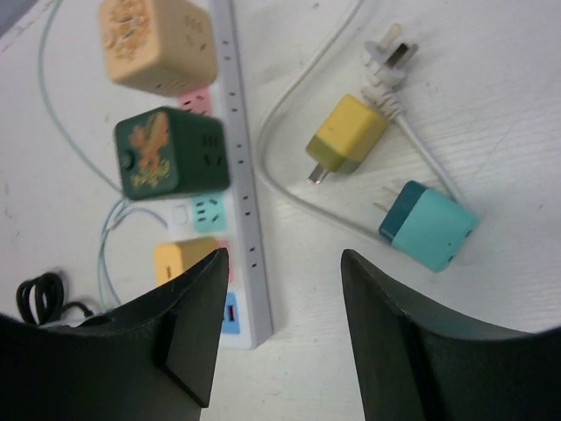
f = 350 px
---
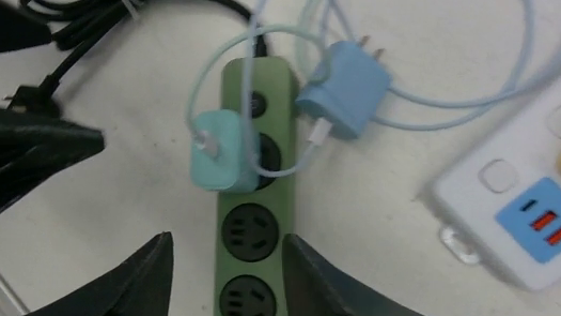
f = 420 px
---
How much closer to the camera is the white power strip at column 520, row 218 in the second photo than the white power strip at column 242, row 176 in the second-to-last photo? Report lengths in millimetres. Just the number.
54
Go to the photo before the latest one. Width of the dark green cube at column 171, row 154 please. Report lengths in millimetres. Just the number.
74
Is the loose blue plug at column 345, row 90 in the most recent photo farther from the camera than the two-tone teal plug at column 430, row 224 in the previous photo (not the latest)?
Yep
